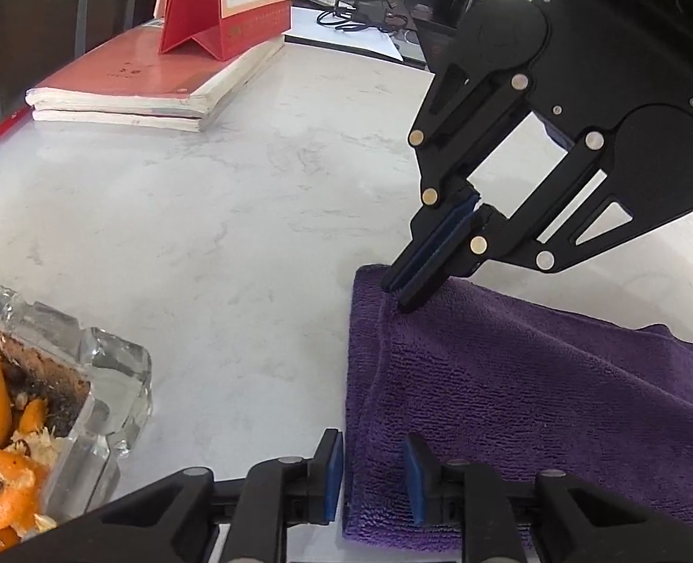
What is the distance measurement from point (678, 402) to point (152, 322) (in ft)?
0.956

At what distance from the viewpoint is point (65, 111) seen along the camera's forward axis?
30.0cm

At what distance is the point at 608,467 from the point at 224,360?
191mm

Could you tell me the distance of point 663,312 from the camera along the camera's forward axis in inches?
11.08

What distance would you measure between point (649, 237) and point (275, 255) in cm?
37.6

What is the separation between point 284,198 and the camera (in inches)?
10.64

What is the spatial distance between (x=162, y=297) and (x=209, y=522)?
0.141 metres

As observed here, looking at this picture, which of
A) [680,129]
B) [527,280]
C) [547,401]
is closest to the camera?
[680,129]

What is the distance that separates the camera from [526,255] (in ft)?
0.518

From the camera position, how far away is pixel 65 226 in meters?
0.221

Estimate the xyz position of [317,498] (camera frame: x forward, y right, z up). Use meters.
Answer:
(0.097, -0.008, -0.053)

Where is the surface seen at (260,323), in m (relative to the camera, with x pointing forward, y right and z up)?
(0.200, -0.041, -0.019)

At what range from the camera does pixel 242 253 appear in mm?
230

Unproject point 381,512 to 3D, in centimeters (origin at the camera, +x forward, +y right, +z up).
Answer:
(14.2, 1.2, -8.4)

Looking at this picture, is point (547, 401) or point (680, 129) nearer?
point (680, 129)

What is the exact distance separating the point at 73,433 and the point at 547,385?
203 millimetres

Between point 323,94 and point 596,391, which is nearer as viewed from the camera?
point 596,391

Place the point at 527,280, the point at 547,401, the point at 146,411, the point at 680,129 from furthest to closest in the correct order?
the point at 527,280
the point at 547,401
the point at 146,411
the point at 680,129

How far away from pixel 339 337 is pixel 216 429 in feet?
0.238

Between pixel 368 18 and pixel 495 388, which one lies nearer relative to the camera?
pixel 495 388

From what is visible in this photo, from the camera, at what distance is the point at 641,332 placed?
0.249 meters

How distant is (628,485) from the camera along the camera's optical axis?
0.163 m

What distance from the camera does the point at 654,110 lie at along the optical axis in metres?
0.118
